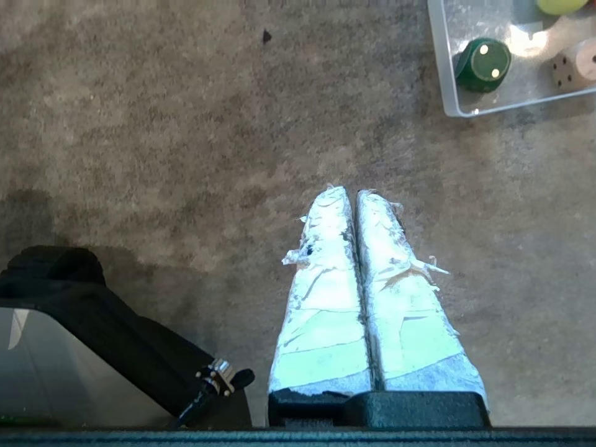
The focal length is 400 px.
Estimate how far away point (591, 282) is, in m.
0.55
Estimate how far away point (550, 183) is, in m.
0.54
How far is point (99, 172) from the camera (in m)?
0.54
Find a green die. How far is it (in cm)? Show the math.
Position in the image: (482, 64)
Edges: (459, 56), (506, 74)
Span in the image = sqrt((506 - 459)^2 + (74 - 56)^2) = 50 px
Actual span ≈ 5.8 cm
Depth = focal length * actual span / span in the image = 400 * 5.8 / 50 = 46.4 cm
